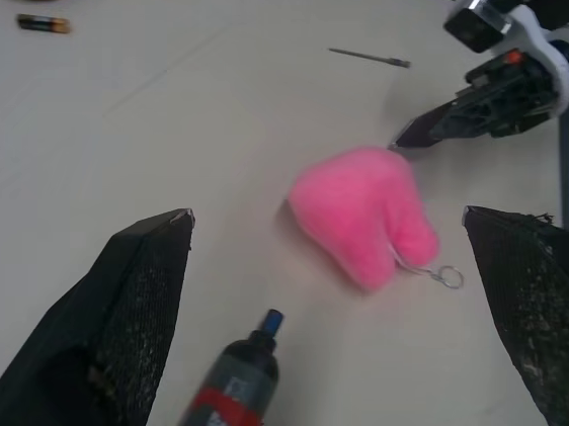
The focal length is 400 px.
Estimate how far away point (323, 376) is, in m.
0.219
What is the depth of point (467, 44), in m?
0.302
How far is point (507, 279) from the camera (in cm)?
8.3
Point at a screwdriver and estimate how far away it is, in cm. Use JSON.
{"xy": [396, 62], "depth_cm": 46.8}
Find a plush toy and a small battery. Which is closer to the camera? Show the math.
Plush toy: at (355, 202), depth ≈ 24.3 cm
Small battery: at (27, 21), depth ≈ 39.2 cm
Compare the depths: 24.3 < 39.2
Answer: plush toy
